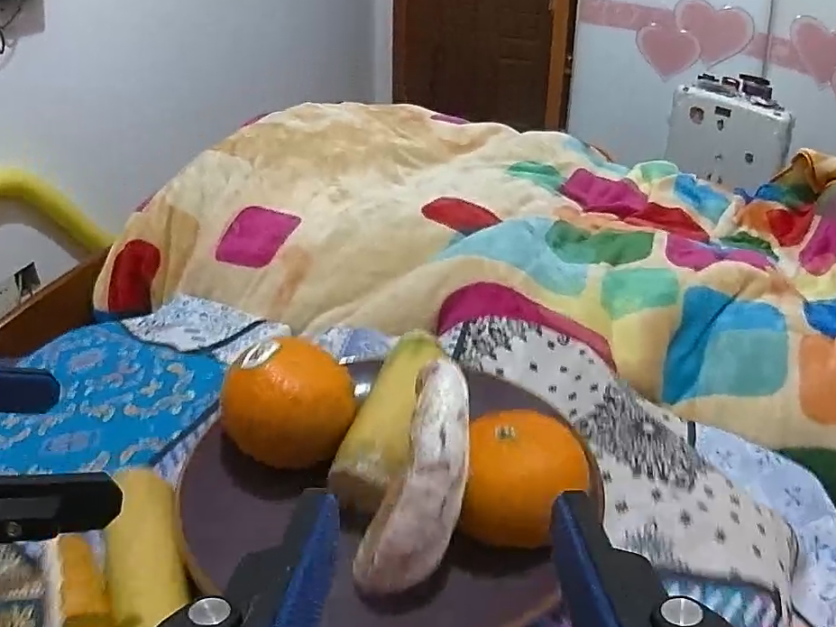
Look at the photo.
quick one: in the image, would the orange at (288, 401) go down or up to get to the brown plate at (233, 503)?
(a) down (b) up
(a) down
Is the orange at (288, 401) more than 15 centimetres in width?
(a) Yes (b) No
(b) No
